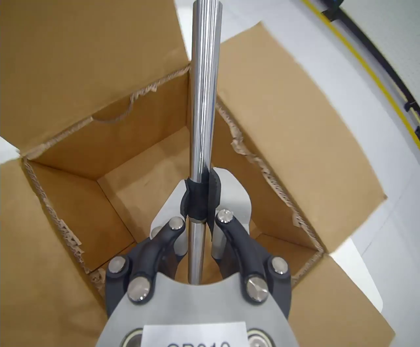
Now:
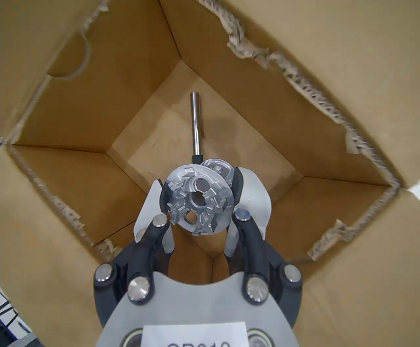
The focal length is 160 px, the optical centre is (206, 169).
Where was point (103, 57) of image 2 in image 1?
[137, 115]
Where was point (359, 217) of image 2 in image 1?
[297, 271]
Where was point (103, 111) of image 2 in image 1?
[114, 149]
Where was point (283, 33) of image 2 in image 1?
[265, 146]
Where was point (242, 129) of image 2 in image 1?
hidden
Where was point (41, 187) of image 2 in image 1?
[49, 208]
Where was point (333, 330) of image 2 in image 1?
out of view
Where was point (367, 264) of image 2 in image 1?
[302, 306]
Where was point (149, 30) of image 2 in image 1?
[175, 105]
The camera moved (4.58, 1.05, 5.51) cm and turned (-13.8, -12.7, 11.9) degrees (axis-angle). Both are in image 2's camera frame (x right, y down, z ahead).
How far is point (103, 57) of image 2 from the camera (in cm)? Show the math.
Match in image 1: (137, 115)
Lens distortion: too large to triangulate
Depth by eye ≈ 17.1 cm
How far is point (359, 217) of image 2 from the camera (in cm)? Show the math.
Match in image 1: (297, 271)
Lens distortion: too large to triangulate
Depth by eye ≈ 12.6 cm
